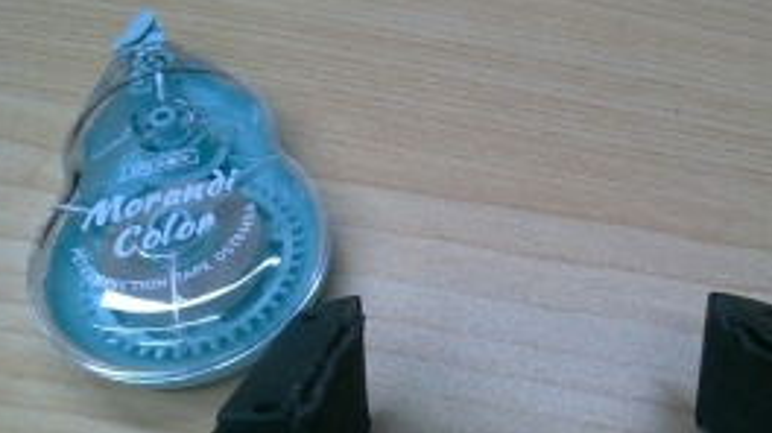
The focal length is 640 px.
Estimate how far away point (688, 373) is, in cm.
11.3
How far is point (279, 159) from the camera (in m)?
0.12
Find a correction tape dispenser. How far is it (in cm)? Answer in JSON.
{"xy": [179, 258], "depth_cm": 10.8}
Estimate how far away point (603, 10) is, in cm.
16.6
